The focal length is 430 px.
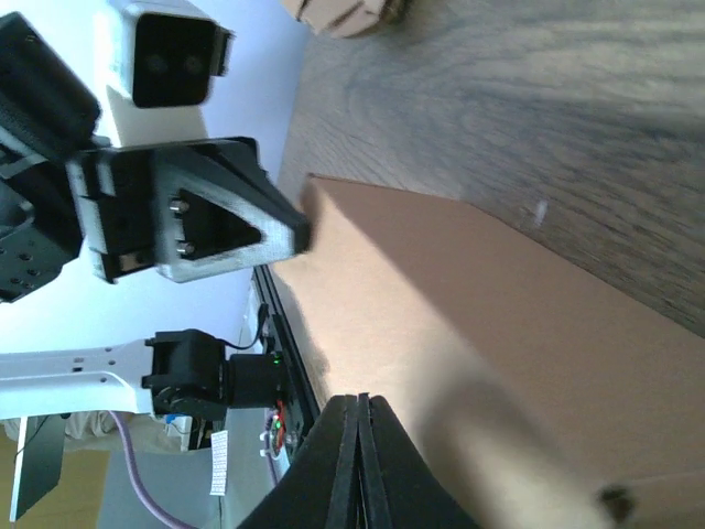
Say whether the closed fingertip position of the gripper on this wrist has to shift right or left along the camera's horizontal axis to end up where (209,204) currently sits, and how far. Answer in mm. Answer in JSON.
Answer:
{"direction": "left", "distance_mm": 70}

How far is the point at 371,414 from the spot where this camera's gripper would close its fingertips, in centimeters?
1.5

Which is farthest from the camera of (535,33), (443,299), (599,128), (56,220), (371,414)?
(56,220)

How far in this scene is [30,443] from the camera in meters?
0.884

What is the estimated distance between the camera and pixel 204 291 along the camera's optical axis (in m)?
0.776

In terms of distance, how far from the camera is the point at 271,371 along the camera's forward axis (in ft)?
1.614

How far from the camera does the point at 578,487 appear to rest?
6.2cm

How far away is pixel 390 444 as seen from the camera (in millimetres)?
69

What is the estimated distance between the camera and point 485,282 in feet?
0.413

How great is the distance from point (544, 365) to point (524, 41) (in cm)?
18.2

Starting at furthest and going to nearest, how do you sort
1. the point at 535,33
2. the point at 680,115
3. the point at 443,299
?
1. the point at 535,33
2. the point at 680,115
3. the point at 443,299

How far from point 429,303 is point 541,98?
14.2 cm

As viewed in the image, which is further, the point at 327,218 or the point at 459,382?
the point at 327,218

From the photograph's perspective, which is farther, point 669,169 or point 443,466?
point 669,169

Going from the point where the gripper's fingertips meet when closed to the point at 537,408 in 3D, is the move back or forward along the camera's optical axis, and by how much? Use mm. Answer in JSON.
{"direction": "back", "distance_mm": 22}

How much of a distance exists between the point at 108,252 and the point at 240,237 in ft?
0.205

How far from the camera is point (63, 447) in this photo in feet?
3.433

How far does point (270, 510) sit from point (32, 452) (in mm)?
1134

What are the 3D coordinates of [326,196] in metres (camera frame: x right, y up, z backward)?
(-0.010, 0.028, -0.179)

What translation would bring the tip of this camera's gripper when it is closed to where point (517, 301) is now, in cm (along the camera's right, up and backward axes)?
(4.5, 2.4, -2.3)

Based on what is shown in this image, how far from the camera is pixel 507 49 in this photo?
0.218 m

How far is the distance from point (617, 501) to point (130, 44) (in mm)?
211

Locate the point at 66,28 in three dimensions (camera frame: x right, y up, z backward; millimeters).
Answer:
(-363, 302, -544)

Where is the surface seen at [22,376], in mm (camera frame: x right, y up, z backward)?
(-307, -105, -398)

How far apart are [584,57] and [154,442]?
1586 millimetres

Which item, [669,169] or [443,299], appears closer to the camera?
[443,299]

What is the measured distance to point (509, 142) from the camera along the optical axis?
212mm
